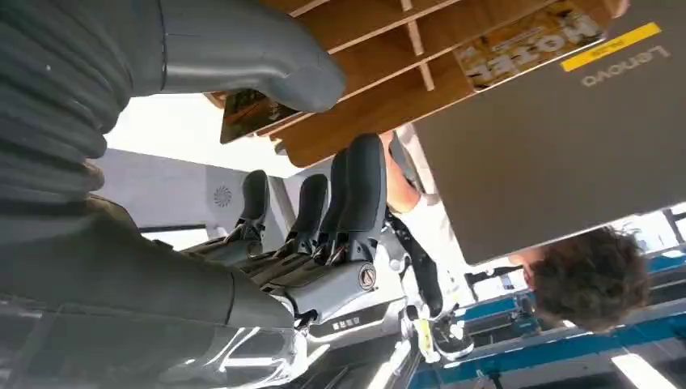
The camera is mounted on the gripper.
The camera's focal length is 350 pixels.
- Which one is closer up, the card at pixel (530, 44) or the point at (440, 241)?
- The card at pixel (530, 44)
